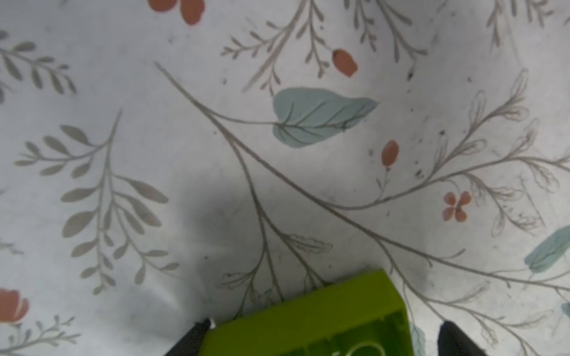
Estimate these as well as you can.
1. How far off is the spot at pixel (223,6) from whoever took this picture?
It's roughly 7.8 cm from the lens.
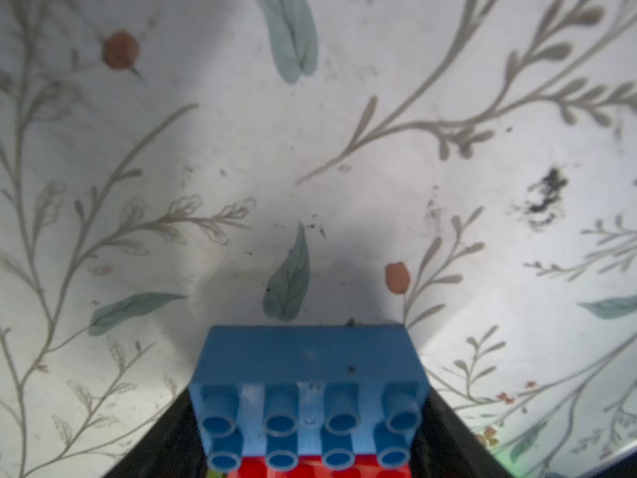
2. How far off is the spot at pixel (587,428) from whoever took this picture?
It's roughly 12.4 cm from the lens.
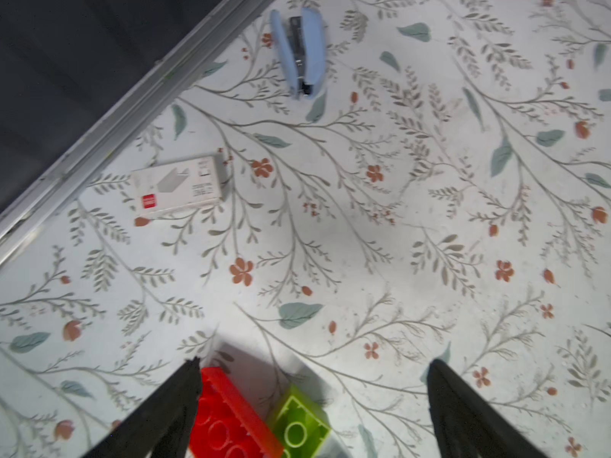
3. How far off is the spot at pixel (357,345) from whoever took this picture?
It's roughly 18.7 cm from the lens.
